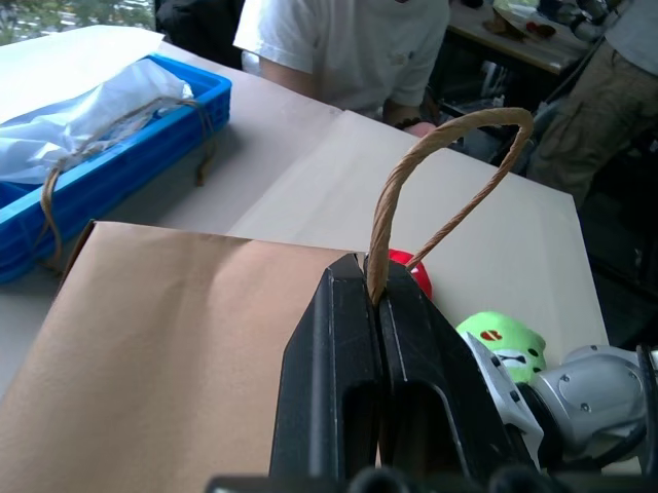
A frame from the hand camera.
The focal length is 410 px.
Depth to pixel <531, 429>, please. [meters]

0.210

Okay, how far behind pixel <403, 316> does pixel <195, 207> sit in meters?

0.339

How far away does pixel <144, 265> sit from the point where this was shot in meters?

0.157

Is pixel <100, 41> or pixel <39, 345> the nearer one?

pixel <39, 345>

